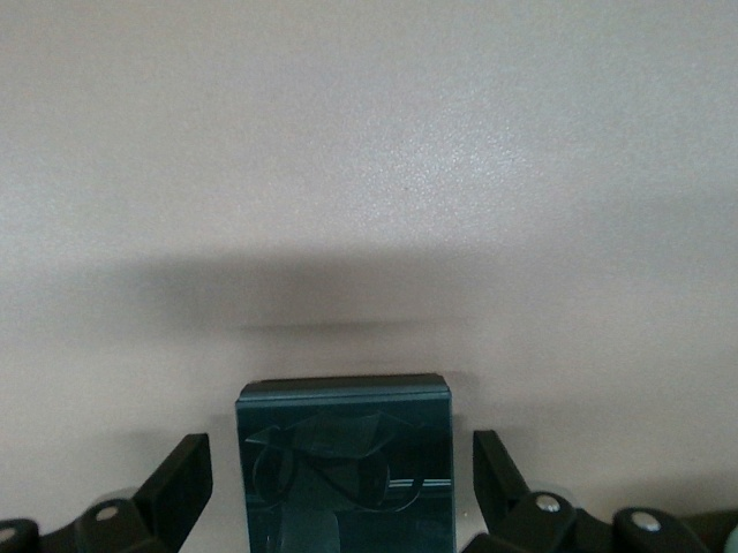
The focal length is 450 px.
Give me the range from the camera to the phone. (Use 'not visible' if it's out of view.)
138 mm
